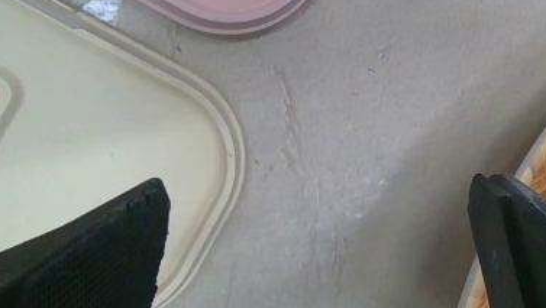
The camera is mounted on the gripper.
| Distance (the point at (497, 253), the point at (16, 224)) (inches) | 7.0 |
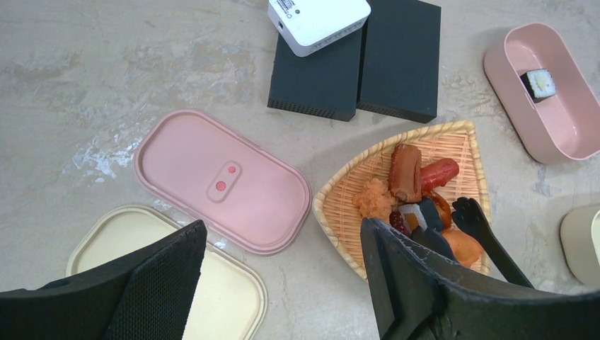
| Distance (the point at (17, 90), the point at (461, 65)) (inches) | 20.8 |
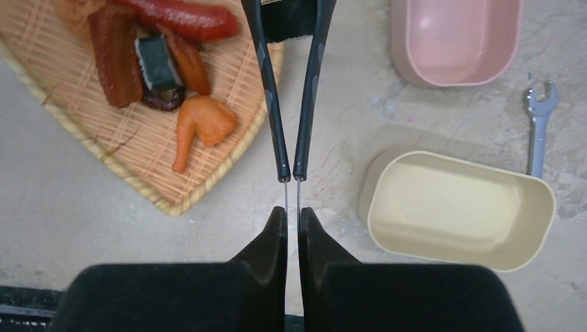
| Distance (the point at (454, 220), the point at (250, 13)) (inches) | 12.0 |
